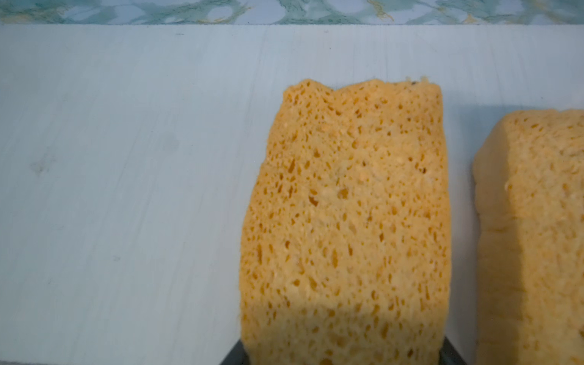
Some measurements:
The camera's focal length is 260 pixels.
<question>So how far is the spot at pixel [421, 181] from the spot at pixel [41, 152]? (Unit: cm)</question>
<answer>21.0</answer>
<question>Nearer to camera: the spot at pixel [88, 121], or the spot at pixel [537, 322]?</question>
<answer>spot at pixel [537, 322]</answer>
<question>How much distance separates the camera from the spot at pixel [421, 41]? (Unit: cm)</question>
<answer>16.0</answer>
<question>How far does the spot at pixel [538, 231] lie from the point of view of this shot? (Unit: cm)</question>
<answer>7.5</answer>
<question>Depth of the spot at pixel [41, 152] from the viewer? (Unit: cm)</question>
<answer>17.7</answer>
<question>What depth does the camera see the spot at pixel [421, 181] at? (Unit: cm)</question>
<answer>7.8</answer>
